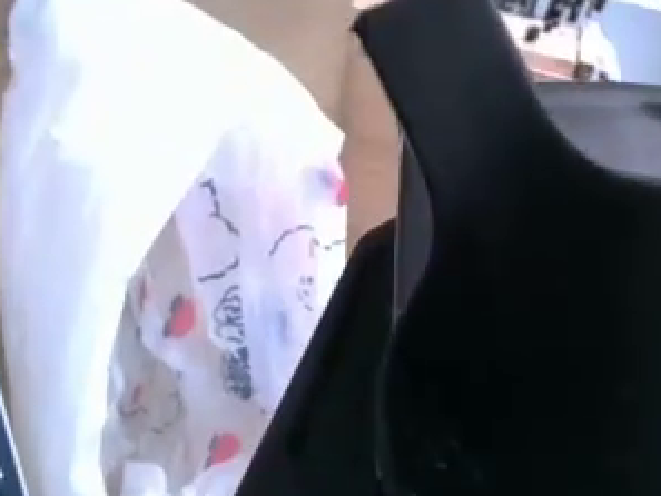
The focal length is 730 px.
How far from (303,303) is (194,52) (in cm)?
18.6

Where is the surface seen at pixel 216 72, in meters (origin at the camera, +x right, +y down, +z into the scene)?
(-0.044, -0.071, 0.311)

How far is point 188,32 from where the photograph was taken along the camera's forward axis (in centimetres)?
31.5

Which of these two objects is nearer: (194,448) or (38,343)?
(38,343)

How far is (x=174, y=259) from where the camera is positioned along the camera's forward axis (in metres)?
0.467

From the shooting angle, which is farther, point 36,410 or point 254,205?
point 254,205

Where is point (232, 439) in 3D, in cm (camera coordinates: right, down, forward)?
(-6.6, 13.3, 51.9)

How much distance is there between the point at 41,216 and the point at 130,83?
0.211 ft

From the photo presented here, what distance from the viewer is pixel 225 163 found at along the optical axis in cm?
41.6

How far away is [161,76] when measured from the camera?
30.9 centimetres

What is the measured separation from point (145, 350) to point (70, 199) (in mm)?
201

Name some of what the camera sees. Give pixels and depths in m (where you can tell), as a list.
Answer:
- dark pack [617, 397]
- bag [172, 330]: 0.504 m

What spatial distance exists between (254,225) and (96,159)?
137mm

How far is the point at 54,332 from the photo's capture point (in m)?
0.318

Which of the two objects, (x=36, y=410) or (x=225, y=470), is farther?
(x=225, y=470)

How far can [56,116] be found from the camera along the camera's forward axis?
12.54 inches

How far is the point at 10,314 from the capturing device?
1.099 ft

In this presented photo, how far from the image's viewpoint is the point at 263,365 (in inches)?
19.72
